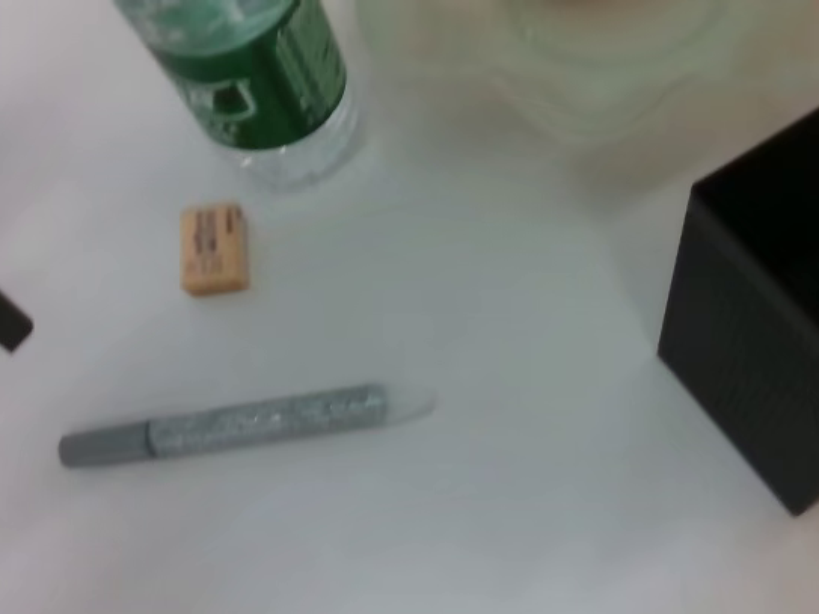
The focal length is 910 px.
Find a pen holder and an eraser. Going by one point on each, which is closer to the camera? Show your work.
Pen holder: pixel (806, 335), depth: about 20.4 cm
Eraser: pixel (213, 230), depth: about 33.9 cm
Comparison: 20.4 < 33.9
Answer: pen holder
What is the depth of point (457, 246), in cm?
33.9
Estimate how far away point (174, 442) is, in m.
0.31
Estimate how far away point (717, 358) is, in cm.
26.4
